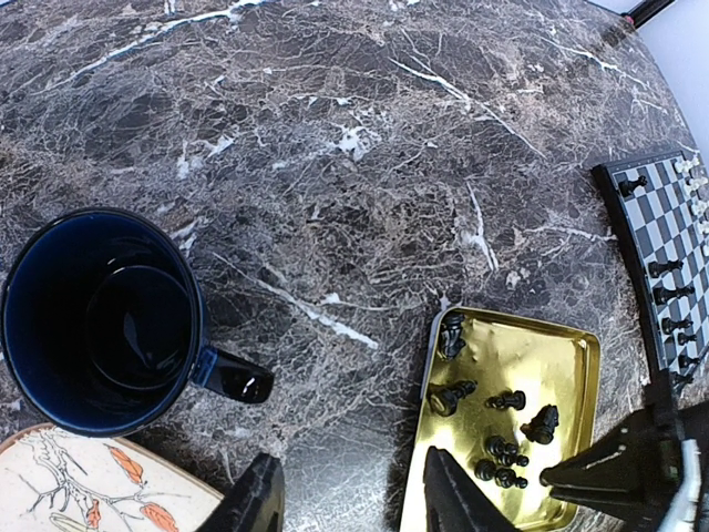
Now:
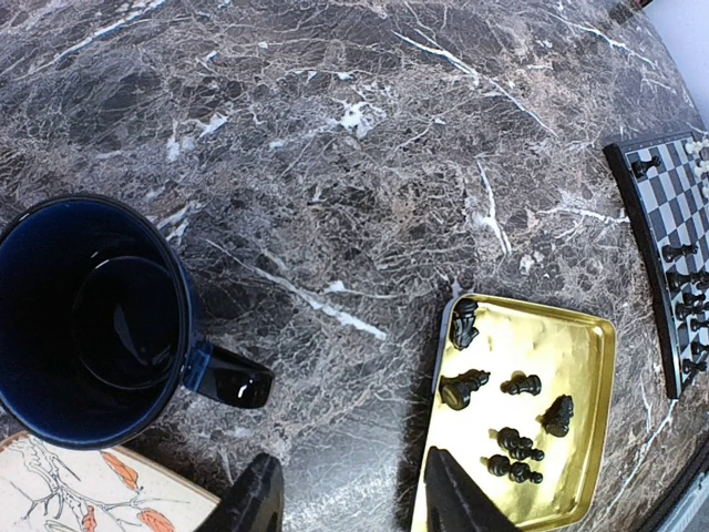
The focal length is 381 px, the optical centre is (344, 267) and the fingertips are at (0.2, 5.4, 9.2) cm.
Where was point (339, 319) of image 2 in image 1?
[334, 329]
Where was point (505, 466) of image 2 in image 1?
[490, 471]
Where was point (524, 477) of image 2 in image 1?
[510, 482]
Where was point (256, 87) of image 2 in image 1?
[260, 111]
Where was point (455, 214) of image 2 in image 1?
[445, 232]
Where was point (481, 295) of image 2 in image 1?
[468, 308]
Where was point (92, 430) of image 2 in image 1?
[102, 421]
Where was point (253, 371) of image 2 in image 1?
[256, 370]
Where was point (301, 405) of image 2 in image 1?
[298, 408]
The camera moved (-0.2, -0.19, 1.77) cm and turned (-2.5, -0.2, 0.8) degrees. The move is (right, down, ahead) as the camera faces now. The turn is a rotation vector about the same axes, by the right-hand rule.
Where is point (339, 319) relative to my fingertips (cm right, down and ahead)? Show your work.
Match in image 1: (334, 329)
Lens distortion: small
Without the rotation = (334, 329) rotated by (2.5, 0.2, -0.8) degrees = (336, 312)
Shift in y = 312 − 319 = -7 px, too small to triangulate
Estimated depth ≈ 21.6 cm
Right of the camera = (x − centre x) × depth / focal length = (339 − 344) × 21.6 / 381 = -0.3 cm
Down from the camera = (y − centre y) × depth / focal length = (319 − 267) × 21.6 / 381 = 2.9 cm
Offset = (right, down, depth) − fingertips = (-0.3, 2.9, 21.6) − (0.2, 5.4, 9.2) = (-0.5, -2.5, 12.4) cm
Would closing now pinch that exact spot? no
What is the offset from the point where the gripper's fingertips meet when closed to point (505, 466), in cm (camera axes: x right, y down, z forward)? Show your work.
Match in image 1: (490, 471)
Lens distortion: noticeable, but triangulation still works here
Without the rotation = (490, 471) rotated by (2.5, 0.2, -0.8) degrees = (491, 448)
Shift in y = 448 − 466 = -18 px
Pixels from centre = 448 − 267 = 181 px
Depth = (focal length × move down − pixels from centre × move ahead) / shift = (381 × (-0.19) − 181 × 1.77) / (-18) = (-72.39 − 320.37) / (-18) = -392.76 / (-18) = 21.8 cm
Right of the camera ≈ 10.9 cm
Down from the camera ≈ 13.5 cm
Offset = (right, down, depth) − fingertips = (10.9, 13.5, 21.8) − (0.2, 5.4, 9.2) = (10.7, 8.1, 12.6) cm
Would closing now pinch that exact spot? no
